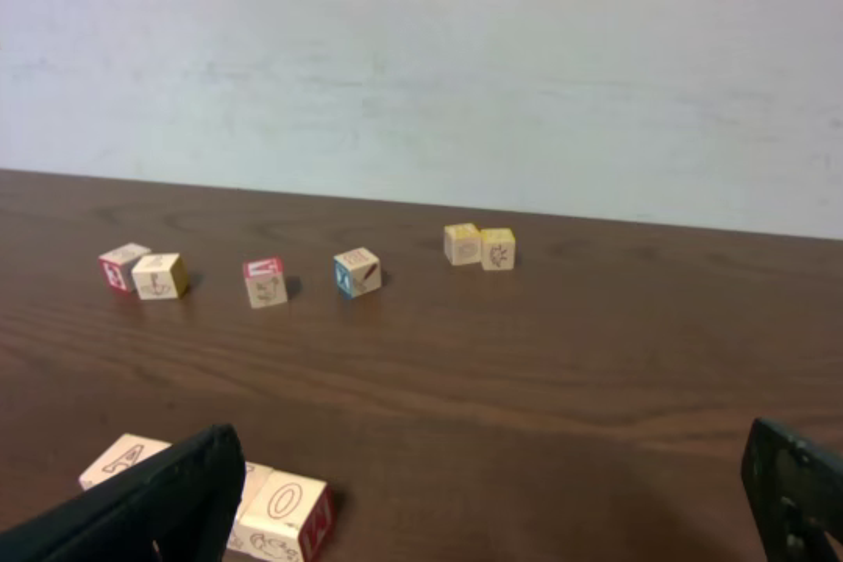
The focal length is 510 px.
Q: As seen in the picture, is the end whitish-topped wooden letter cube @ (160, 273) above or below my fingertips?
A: above
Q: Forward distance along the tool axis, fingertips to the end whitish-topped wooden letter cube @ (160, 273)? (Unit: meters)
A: 0.308m
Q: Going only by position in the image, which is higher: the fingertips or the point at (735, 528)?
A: the fingertips
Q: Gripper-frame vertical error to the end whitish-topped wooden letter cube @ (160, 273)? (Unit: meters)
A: 0.098m down
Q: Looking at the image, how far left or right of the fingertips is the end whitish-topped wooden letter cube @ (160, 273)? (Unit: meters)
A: 0.270m left
